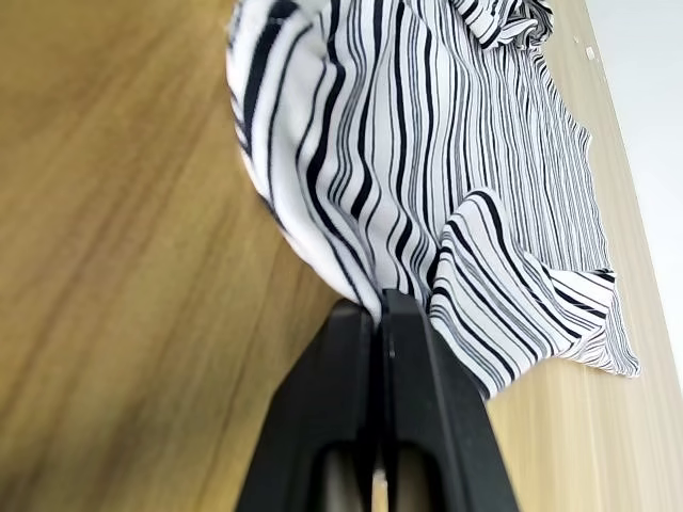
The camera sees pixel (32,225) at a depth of 73 mm.
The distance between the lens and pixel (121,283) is 81 mm.
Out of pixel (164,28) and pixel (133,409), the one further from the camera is pixel (164,28).
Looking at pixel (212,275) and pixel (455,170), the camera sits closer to pixel (212,275).
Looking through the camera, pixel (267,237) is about 104 mm away.
